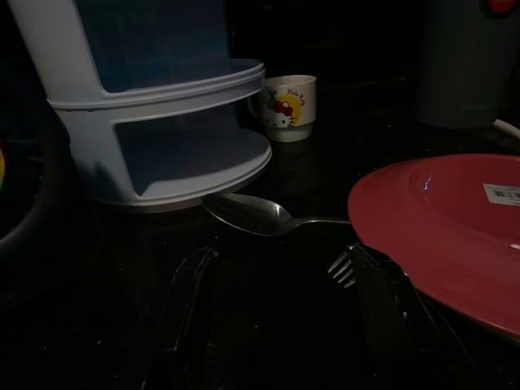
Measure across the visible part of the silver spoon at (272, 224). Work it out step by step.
True span: about 2.3 cm
Endpoints: (270, 236), (277, 205)
Span in pixels = sqrt((277 - 270)^2 + (236 - 205)^2) = 32 px
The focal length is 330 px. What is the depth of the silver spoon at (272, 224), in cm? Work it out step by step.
Distance from the camera = focal length * true span / span in pixels = 330 * 2.3 / 32 = 23.7 cm
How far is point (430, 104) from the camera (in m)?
0.463
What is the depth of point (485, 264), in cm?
17.1
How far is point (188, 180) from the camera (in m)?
0.347
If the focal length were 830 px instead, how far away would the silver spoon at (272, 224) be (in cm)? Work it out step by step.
Distance from the camera = focal length * true span / span in pixels = 830 * 2.3 / 32 = 59.7 cm
